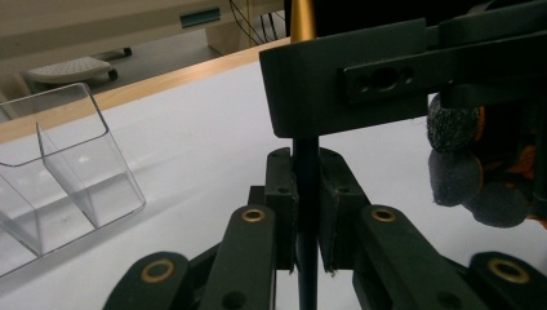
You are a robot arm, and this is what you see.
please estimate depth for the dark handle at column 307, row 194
It's 0.091 meters away.

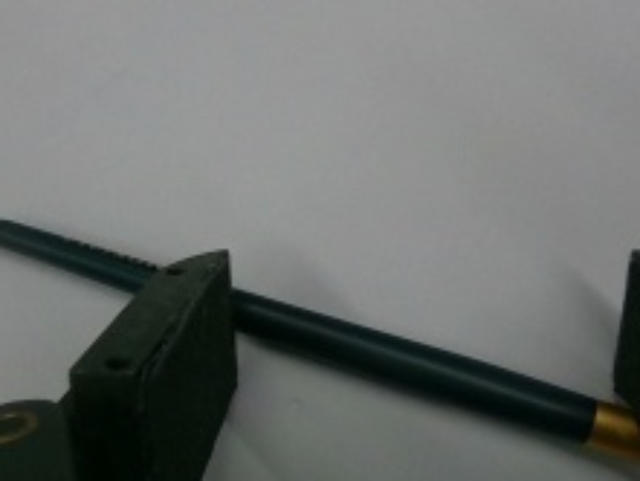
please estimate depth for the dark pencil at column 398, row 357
It's 0.100 meters away.

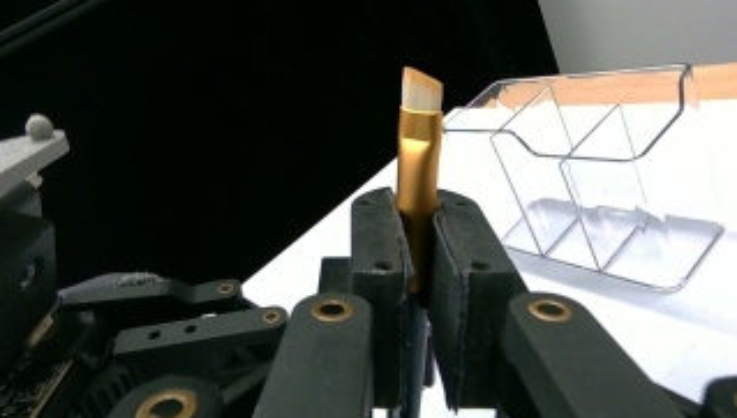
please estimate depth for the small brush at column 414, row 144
It's 0.099 meters away.

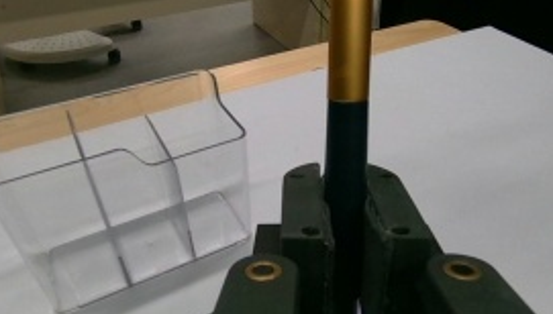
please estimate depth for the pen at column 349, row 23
It's 0.069 meters away.

